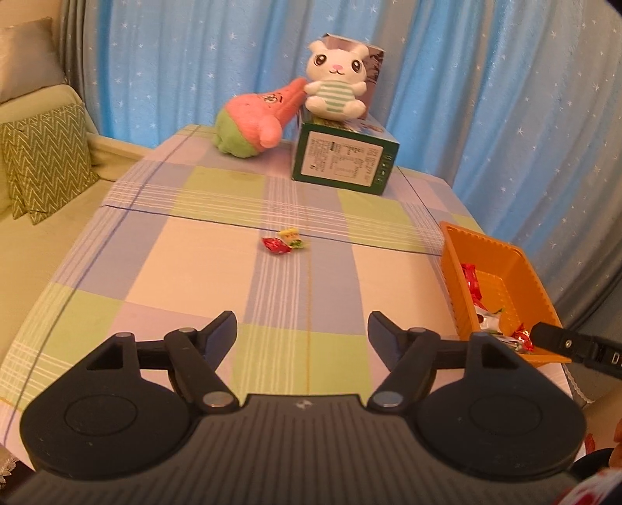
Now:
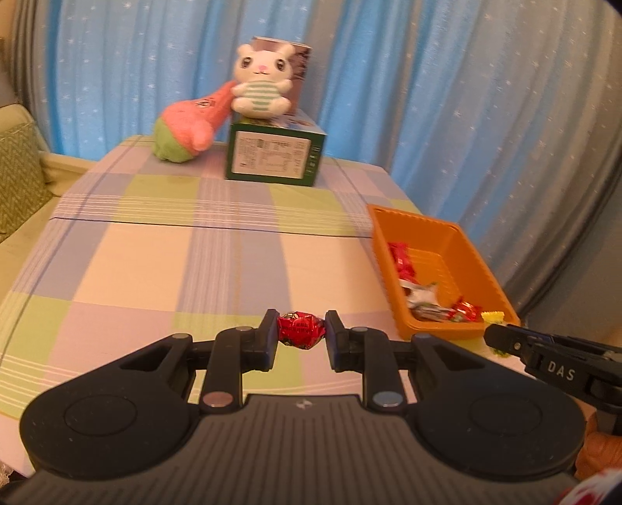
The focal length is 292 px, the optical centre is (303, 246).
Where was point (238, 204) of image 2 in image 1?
[307, 209]
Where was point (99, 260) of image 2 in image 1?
[156, 258]
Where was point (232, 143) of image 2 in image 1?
[303, 143]
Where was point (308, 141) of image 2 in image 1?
[381, 148]
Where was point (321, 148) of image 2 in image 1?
[394, 157]
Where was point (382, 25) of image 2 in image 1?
[451, 33]
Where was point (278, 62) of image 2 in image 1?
[354, 63]
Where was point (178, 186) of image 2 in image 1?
[242, 183]
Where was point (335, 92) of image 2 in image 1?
[402, 98]
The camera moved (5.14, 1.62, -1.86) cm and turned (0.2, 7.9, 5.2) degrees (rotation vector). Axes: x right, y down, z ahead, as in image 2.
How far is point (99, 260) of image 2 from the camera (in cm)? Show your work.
Match in image 1: (156, 258)
Lens distortion: too large to triangulate
Depth ≈ 34.6 cm
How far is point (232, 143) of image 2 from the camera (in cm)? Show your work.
Match in image 1: (303, 143)
Lens distortion: too large to triangulate
Depth ≈ 55.6 cm
